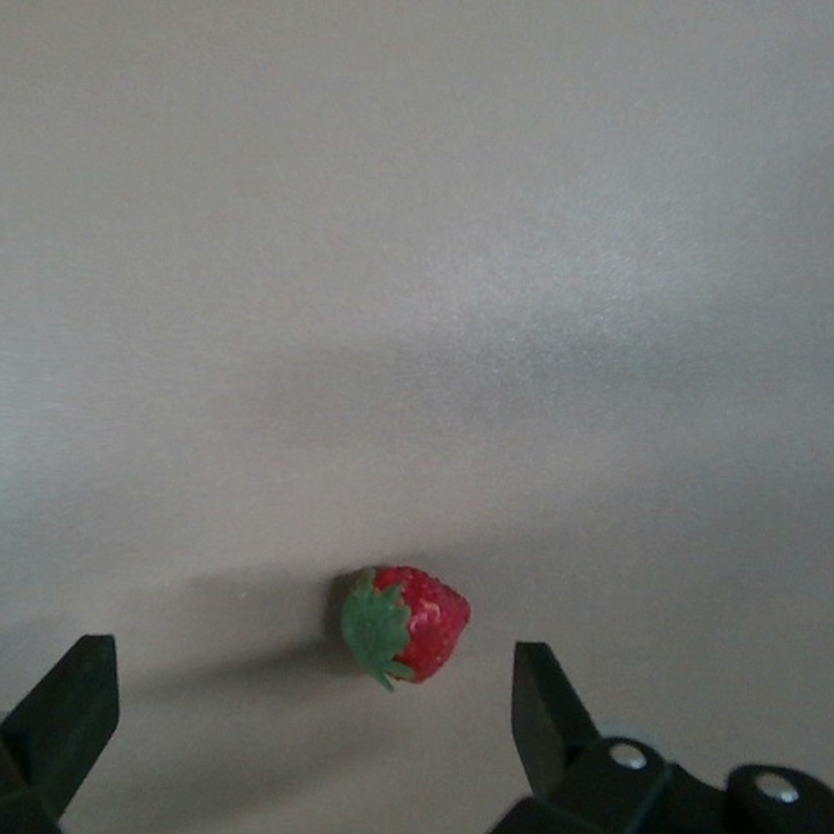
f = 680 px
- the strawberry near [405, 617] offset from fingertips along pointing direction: 18 mm
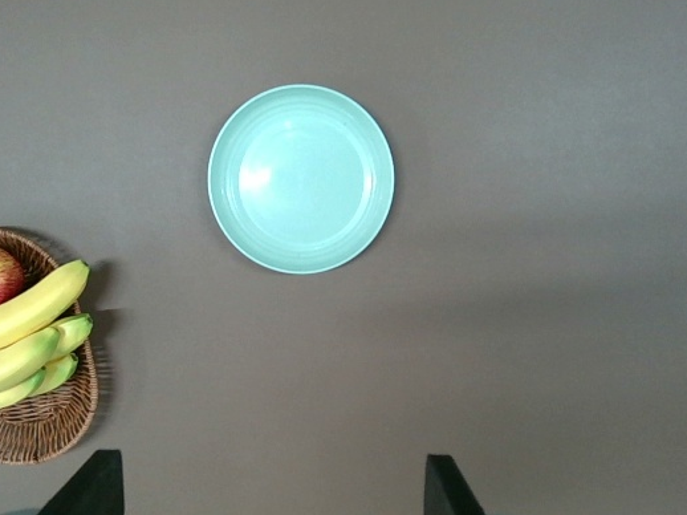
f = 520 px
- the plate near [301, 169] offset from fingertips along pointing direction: 415 mm
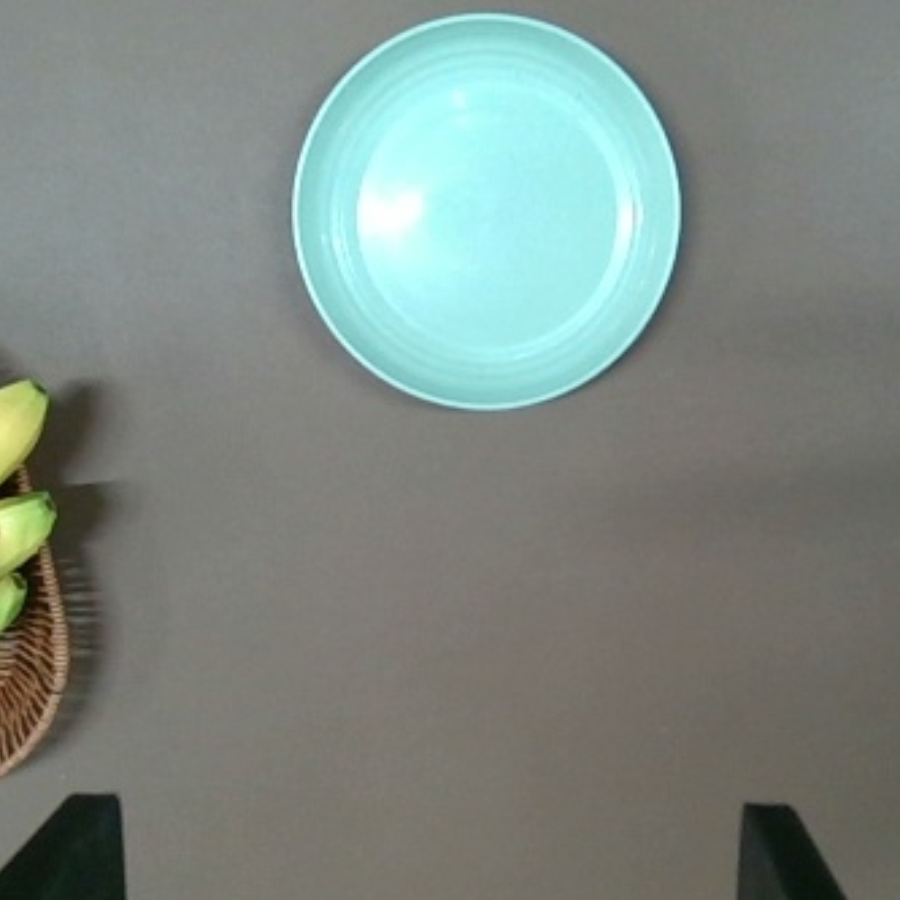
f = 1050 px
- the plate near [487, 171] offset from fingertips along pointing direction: 404 mm
